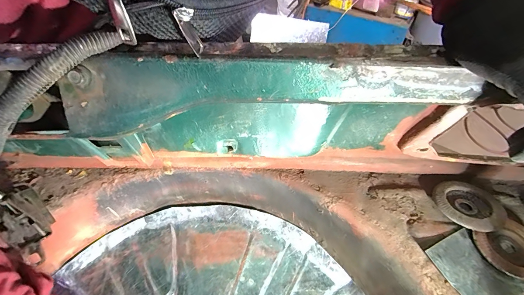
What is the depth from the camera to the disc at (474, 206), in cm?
37.7
